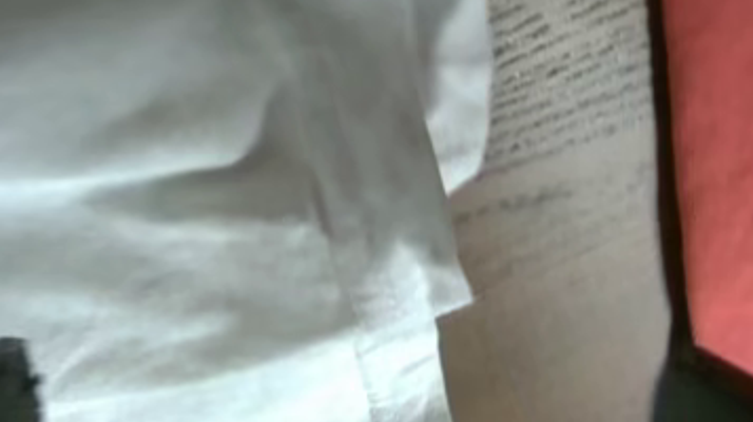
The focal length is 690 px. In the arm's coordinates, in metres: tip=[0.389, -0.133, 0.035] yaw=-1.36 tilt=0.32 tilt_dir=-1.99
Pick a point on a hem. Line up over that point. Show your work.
Hem: at (393, 235)
Where the gripper would land: (286, 186)
Offset right in the picture ≈ 0.022 m
Offset up in the picture ≈ -0.018 m
Picture right, in the arm's axes = (cos(yaw), sin(yaw)) = (cos(-1.36), sin(-1.36)) = (0.209, -0.978)
Picture up, in the arm's axes = (-sin(yaw), cos(yaw)) = (0.978, 0.209)
Move = offset right * picture right + offset up * picture up = 0.022 * (0.209, -0.978) + (-0.018) * (0.978, 0.209) = (-0.013, -0.025) m
Goal = tip + move = (0.389, -0.133) + (-0.013, -0.025) = (0.376, -0.158) m
Distance to move = sqrt((-0.013)^2 + (-0.025)^2) = 0.028 m
Lined up already (within 0.02 m)? 0.028 >= 0.02, so no
